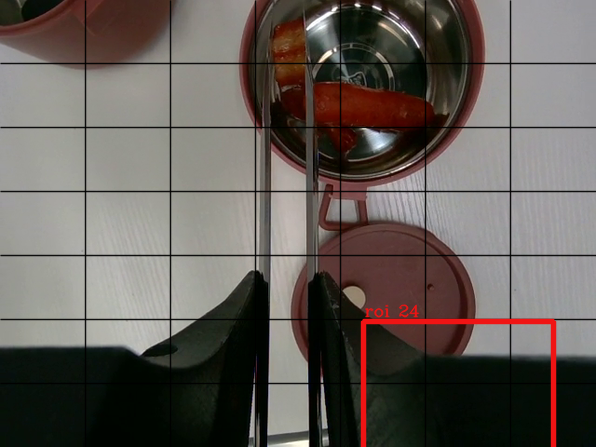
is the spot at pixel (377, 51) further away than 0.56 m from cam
No.
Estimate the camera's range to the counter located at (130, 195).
~0.301 m.
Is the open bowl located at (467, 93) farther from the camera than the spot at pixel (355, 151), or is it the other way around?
The spot at pixel (355, 151).
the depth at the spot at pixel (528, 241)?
~0.285 m.
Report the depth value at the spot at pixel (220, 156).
~0.292 m.
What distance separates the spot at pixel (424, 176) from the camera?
~0.284 m.
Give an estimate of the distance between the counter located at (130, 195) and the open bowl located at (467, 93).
~0.261 m.
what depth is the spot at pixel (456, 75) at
~0.230 m.
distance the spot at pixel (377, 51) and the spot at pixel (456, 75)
~0.063 m.
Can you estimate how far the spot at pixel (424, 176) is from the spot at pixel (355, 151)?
~0.058 m.
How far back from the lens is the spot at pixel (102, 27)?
~0.217 m.
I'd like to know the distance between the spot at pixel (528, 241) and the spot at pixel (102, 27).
~0.334 m.
